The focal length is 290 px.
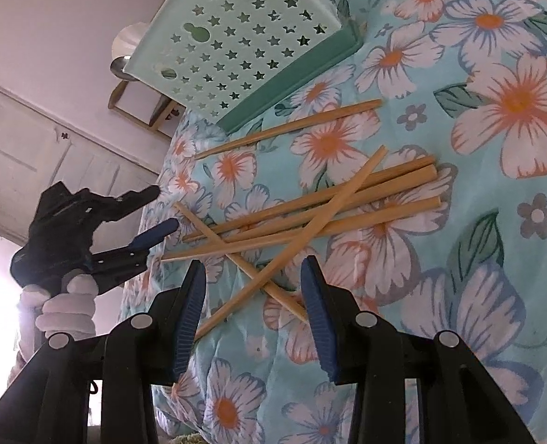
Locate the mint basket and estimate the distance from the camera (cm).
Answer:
(244, 42), 20.6 cm

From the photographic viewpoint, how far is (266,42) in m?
0.205

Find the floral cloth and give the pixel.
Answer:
(511, 215)

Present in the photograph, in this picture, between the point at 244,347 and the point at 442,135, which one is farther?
the point at 244,347

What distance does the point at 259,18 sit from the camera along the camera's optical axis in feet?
0.602

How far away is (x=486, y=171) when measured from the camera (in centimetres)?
9.6

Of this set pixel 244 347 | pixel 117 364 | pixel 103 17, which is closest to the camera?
pixel 117 364

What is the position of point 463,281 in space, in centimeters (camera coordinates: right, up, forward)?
(7.3, -2.4, 9.2)

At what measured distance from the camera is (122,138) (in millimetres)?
1646

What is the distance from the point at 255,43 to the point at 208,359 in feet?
0.811

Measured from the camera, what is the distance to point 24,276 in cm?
19.4

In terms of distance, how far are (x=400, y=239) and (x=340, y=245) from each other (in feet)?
0.112

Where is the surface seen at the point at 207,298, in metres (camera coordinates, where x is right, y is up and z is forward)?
(-0.050, -0.059, 0.211)

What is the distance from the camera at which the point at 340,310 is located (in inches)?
3.48

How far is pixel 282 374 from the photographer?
137mm

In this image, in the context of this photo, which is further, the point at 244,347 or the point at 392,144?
the point at 244,347

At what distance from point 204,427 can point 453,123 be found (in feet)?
0.769

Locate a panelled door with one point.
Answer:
[1,149]

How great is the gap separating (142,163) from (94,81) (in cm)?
68.7

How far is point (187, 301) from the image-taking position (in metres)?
0.092
